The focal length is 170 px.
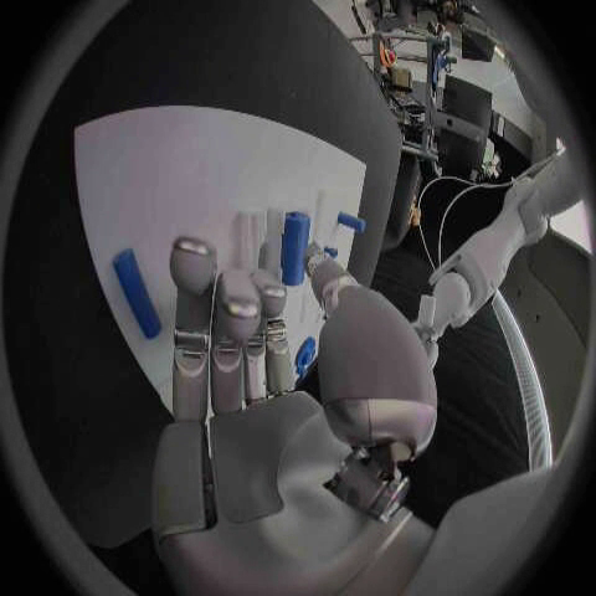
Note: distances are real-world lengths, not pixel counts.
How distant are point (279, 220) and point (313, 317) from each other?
18.2 cm

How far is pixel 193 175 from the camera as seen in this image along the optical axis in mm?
87

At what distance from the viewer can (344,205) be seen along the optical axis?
0.802 feet

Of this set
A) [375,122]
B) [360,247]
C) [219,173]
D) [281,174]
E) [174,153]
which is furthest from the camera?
[360,247]

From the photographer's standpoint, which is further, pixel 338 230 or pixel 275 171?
pixel 338 230

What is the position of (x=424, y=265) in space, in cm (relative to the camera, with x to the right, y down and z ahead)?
(206.2, -40.2, 212.2)

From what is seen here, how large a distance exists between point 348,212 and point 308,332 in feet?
0.626

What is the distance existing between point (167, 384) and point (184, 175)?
0.145m

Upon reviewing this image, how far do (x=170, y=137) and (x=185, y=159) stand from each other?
0.051 ft

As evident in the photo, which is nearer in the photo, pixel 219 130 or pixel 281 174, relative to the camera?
pixel 219 130

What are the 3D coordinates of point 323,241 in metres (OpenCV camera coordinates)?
(0.044, -0.064, 0.231)

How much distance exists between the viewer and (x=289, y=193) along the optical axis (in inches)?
6.07

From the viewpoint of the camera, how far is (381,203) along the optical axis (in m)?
0.424

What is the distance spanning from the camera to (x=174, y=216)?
8.8 centimetres

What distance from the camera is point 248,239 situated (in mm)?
141

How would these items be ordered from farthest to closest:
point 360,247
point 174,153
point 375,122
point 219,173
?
point 360,247, point 375,122, point 219,173, point 174,153

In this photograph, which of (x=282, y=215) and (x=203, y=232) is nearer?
(x=203, y=232)

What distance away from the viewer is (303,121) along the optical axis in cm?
13.4

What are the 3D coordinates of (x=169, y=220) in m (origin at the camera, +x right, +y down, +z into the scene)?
(-0.080, -0.040, 0.086)

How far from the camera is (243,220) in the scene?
0.130 meters

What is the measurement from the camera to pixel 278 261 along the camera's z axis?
0.179 m

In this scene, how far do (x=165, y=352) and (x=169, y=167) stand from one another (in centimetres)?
11.5

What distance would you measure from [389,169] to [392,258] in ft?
6.651
